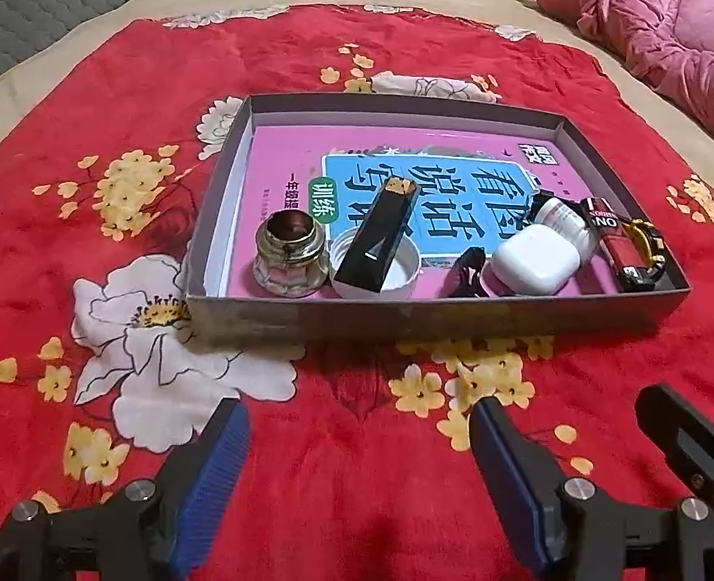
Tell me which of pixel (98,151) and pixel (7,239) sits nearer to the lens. pixel (7,239)
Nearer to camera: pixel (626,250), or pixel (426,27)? pixel (626,250)
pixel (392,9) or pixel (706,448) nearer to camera pixel (706,448)
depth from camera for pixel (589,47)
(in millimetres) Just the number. 722
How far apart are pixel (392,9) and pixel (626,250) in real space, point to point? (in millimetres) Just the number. 626
